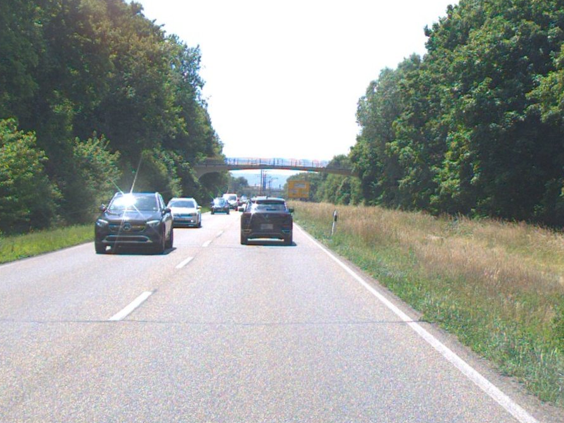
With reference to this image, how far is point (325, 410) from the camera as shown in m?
7.44

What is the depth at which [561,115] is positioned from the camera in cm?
5014

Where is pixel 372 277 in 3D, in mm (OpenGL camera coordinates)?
(1801, -1249, -20435)

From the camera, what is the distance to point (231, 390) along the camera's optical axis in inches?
326

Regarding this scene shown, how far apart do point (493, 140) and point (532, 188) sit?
7.98 m

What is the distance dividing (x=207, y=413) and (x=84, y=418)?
86 centimetres

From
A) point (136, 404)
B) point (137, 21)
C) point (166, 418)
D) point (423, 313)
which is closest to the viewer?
point (166, 418)

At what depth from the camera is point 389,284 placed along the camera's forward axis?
1832cm

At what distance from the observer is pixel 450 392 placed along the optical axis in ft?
26.7

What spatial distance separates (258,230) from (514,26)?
89.3 feet

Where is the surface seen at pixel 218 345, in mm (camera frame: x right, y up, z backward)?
(-674, -1352, -10861)

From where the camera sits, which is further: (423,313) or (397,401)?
(423,313)

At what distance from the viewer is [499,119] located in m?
51.2

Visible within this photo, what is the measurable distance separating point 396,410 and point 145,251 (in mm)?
22560

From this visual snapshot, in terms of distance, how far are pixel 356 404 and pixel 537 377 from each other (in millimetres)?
1822

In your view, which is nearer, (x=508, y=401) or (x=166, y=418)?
(x=166, y=418)

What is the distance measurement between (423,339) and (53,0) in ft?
139

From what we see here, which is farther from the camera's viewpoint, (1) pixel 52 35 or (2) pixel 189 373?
(1) pixel 52 35

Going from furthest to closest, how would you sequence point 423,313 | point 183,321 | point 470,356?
point 423,313 → point 183,321 → point 470,356

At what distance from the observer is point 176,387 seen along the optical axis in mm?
8388

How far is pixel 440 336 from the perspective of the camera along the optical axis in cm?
1147

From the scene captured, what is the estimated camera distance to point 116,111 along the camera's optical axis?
7708 centimetres

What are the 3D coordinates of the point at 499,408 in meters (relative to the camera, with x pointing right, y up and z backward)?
(1.61, -1.39, -7.55)
